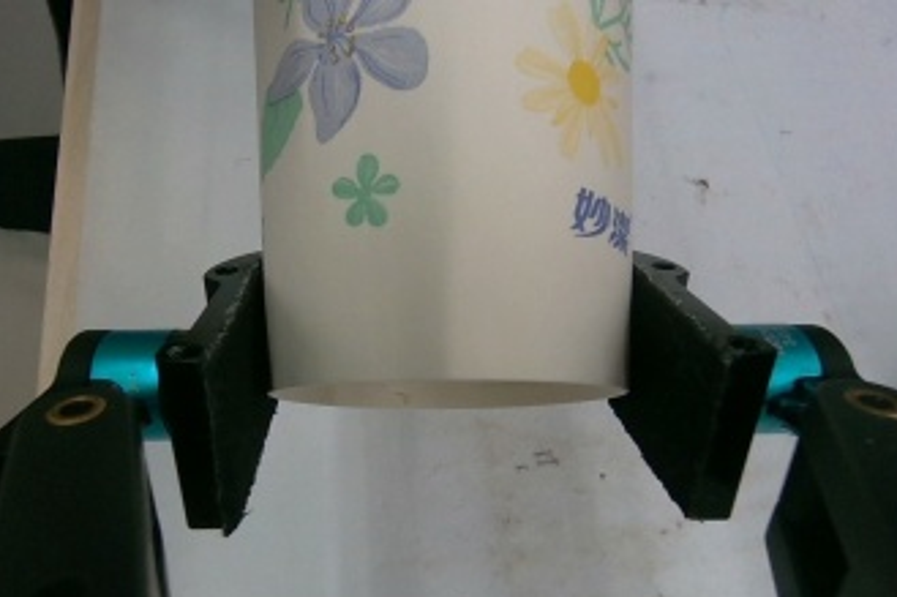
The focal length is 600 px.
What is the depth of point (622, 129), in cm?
7.4
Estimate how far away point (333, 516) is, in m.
0.197
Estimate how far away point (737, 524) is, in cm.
20.7
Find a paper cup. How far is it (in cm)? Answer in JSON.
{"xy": [445, 143], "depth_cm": 6.5}
